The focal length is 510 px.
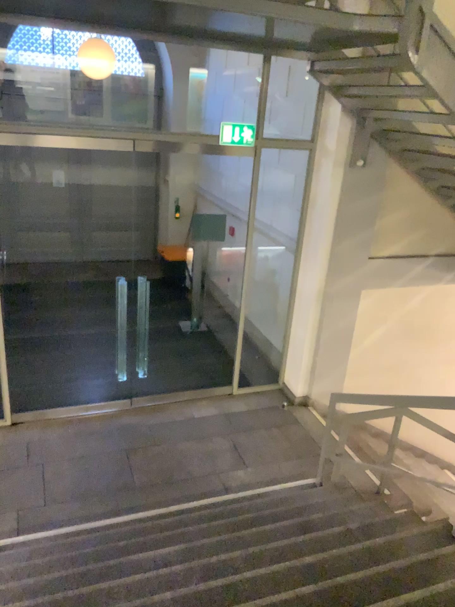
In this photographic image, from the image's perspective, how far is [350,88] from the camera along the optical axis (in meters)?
4.39

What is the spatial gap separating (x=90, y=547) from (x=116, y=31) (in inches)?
145

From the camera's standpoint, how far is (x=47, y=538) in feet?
11.8

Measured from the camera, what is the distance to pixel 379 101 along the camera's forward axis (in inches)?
174

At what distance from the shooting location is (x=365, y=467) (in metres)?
4.73

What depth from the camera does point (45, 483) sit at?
4.48m

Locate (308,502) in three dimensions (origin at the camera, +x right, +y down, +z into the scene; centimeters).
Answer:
(62, 155, 383)

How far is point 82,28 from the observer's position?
3.77 metres

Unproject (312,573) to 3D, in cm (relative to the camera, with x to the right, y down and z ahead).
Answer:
(45, 143, 262)

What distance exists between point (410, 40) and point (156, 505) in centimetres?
388

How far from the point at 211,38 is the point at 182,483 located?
3780 millimetres

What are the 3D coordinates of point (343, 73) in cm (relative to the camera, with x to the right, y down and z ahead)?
(97, -185, 420)

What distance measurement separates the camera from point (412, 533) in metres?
3.06

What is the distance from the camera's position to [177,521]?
3693 mm

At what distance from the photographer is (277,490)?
13.9ft
